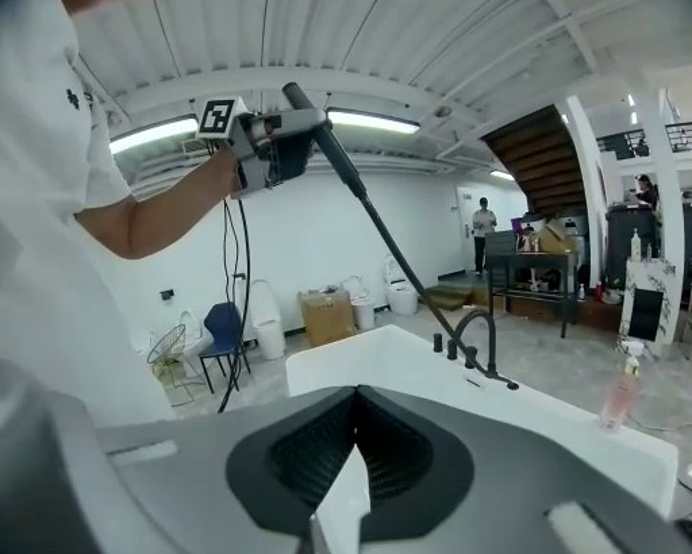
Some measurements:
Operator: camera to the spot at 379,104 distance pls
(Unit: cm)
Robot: 210.2 cm.
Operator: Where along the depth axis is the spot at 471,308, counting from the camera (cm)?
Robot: 283.6 cm.
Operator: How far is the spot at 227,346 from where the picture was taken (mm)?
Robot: 1883 mm.
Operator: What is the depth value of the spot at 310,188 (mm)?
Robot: 3106 mm.
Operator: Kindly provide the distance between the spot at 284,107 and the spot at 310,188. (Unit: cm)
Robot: 128.8 cm.
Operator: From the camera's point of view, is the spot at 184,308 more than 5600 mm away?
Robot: No.
